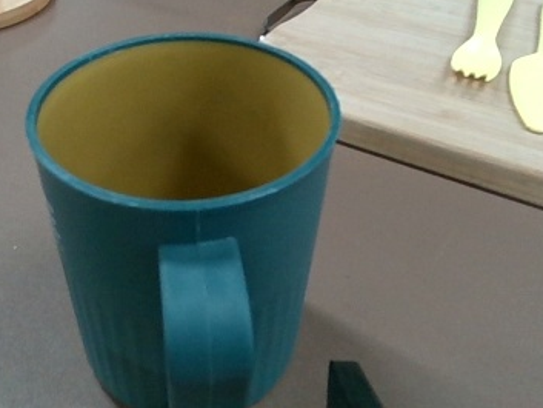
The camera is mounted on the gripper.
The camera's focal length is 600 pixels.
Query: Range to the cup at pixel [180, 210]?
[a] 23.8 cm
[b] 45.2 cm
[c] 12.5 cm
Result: [c]
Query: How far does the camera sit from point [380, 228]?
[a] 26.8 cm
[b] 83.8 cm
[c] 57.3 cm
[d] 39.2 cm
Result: [a]
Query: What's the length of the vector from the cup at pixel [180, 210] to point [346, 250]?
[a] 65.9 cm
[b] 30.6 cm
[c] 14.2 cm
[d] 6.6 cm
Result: [c]
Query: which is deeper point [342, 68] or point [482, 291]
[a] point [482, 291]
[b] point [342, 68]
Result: [b]
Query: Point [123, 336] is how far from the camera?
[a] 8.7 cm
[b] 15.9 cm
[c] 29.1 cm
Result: [b]
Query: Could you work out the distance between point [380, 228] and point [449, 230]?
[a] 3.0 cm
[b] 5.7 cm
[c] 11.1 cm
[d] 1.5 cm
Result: [a]
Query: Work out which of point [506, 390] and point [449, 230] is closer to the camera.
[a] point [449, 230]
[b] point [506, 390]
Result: [b]
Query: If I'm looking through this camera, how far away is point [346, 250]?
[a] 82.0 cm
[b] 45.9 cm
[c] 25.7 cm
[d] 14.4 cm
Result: [c]
